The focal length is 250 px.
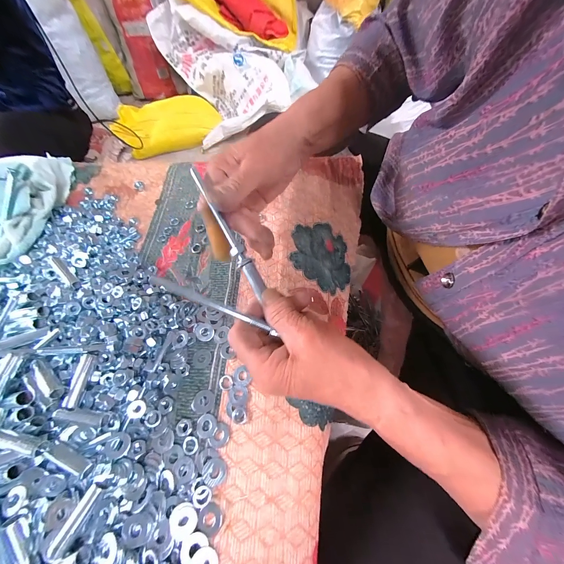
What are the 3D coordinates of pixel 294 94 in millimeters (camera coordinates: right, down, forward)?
(61, -931, 1248)

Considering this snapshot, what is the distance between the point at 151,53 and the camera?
1298 millimetres

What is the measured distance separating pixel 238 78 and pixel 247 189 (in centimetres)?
132.6

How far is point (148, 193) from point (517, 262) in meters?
0.431

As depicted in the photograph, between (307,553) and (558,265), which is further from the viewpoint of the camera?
(307,553)

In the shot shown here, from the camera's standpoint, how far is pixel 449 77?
9.33 inches

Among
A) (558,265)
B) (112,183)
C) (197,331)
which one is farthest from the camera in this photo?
(112,183)

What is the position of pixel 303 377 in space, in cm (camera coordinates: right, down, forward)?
(1.4, 6.4, 16.7)

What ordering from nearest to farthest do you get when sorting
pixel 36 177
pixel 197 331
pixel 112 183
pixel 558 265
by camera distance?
pixel 558 265 → pixel 197 331 → pixel 36 177 → pixel 112 183

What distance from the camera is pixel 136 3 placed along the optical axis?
1193 mm

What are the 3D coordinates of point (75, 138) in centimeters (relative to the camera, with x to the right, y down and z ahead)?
(-61.1, -42.3, 74.2)

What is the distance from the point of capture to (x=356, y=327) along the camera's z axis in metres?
0.526

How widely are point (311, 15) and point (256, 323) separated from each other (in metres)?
1.833

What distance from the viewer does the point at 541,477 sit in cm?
16.6

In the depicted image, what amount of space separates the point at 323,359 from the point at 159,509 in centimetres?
17.5

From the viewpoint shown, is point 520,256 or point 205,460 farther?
point 205,460

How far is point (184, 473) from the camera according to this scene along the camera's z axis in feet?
0.670

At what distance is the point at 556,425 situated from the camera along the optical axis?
0.192m

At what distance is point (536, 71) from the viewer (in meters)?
0.140

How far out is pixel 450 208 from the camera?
210mm

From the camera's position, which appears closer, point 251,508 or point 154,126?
point 251,508

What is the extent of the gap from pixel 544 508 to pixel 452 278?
16.0 centimetres

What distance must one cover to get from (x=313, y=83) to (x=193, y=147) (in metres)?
0.710
